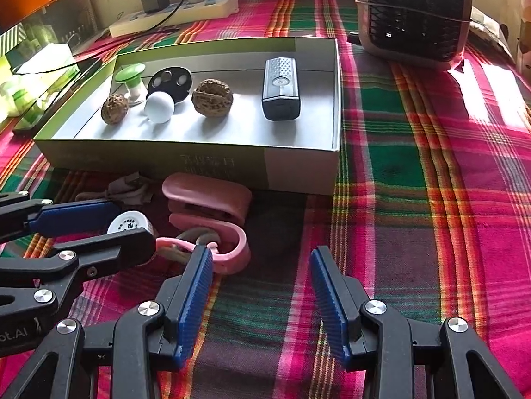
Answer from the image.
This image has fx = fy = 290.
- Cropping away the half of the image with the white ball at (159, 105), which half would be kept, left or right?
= right
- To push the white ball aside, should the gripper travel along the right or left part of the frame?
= left
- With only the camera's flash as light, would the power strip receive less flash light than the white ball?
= yes
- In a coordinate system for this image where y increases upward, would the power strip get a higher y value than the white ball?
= yes
